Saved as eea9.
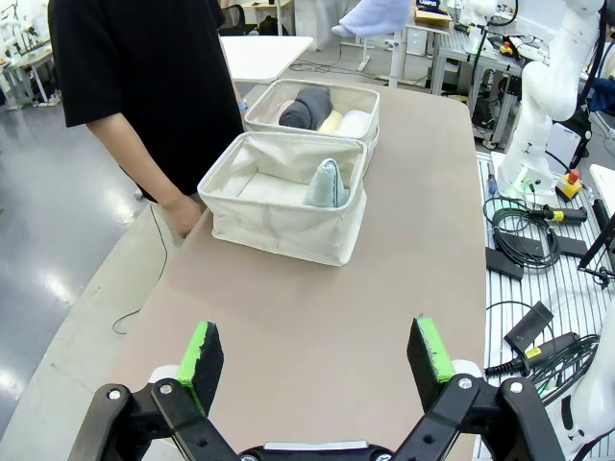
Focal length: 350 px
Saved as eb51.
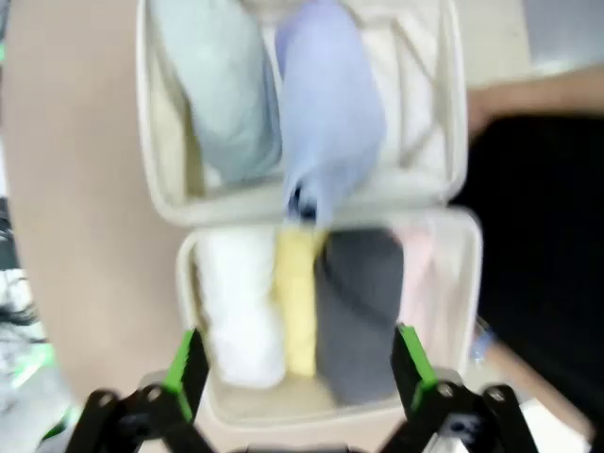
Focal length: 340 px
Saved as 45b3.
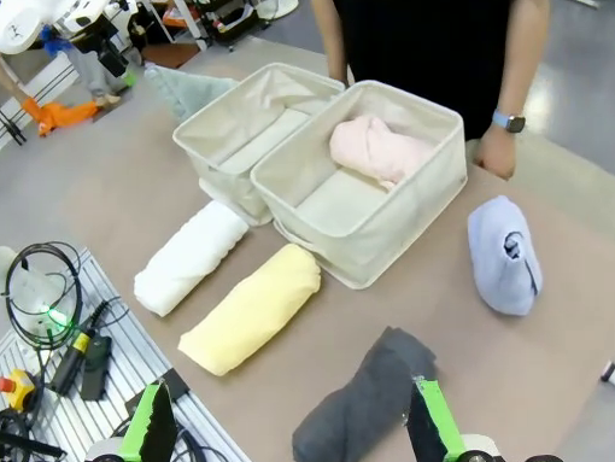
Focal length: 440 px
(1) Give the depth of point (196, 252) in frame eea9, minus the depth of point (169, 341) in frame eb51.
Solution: 9.1 in
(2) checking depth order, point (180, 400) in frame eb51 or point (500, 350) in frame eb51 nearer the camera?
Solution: Point (180, 400) in frame eb51
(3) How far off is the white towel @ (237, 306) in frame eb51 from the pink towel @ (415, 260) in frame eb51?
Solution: 7.4 in
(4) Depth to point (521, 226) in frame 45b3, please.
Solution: 22.5 in
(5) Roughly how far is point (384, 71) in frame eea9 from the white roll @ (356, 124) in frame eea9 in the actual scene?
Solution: 126.7 in
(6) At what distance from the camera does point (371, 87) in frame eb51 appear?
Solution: 10.7 in
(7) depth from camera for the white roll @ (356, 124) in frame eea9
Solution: 30.1 in
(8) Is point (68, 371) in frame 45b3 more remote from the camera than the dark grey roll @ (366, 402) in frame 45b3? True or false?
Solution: True
